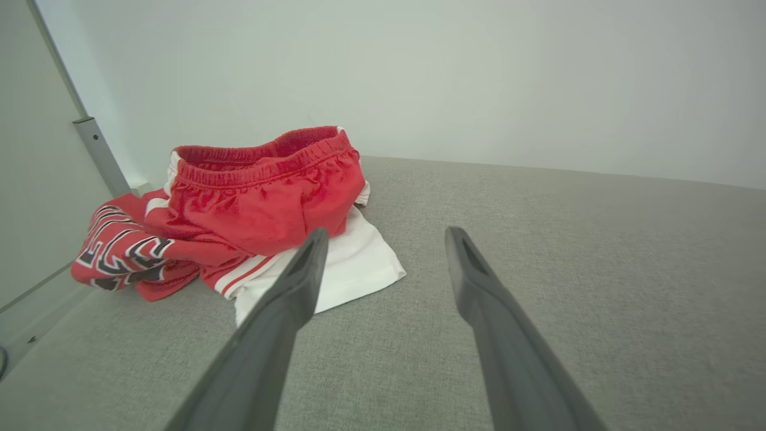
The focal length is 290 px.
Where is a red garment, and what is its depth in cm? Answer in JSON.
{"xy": [240, 205], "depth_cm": 24.9}
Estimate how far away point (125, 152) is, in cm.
83.6
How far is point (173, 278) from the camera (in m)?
0.256
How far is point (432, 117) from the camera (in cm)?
62.9
